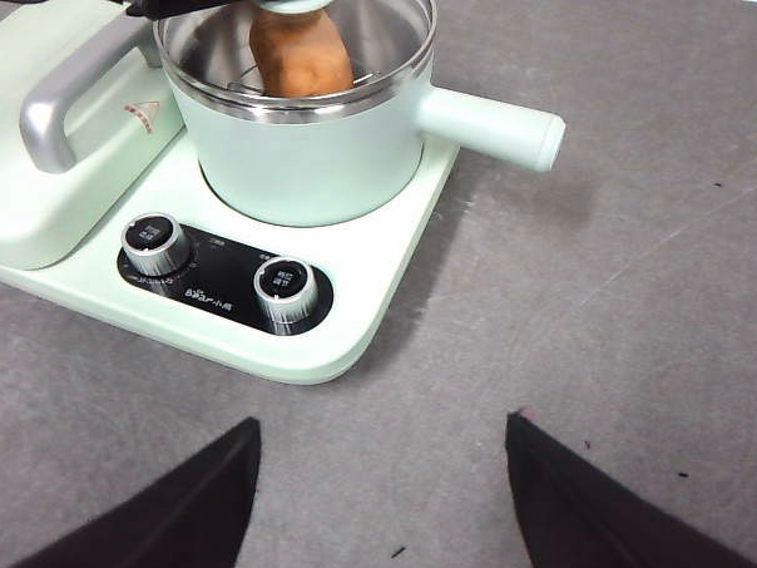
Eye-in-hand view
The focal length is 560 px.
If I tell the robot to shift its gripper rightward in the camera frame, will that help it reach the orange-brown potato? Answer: no
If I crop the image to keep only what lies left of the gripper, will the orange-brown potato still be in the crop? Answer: yes
